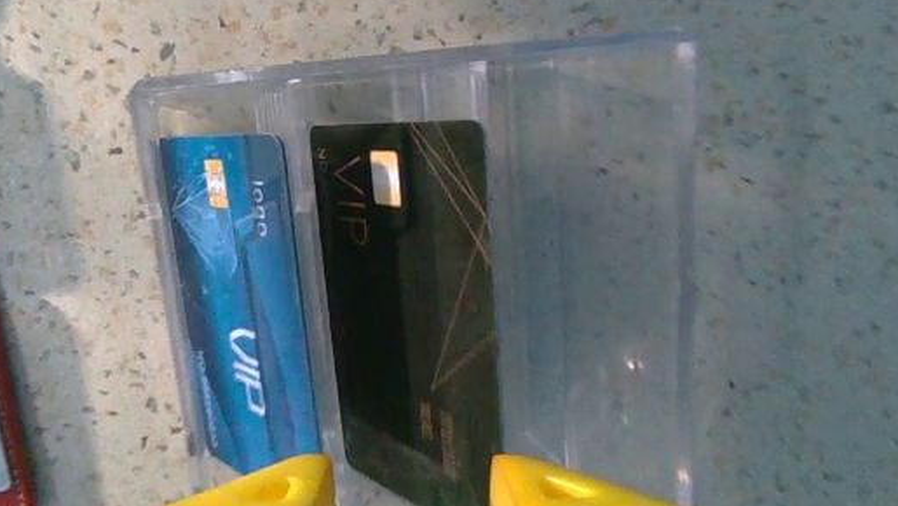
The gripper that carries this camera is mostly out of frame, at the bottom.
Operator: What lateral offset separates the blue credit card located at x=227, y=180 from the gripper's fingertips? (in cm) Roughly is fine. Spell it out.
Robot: left: four centimetres
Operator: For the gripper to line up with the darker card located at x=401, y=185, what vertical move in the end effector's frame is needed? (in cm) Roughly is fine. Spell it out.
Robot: up: two centimetres
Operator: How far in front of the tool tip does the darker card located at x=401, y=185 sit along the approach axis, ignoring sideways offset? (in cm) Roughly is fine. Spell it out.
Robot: five centimetres
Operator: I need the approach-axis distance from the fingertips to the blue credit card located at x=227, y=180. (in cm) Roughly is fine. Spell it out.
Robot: seven centimetres
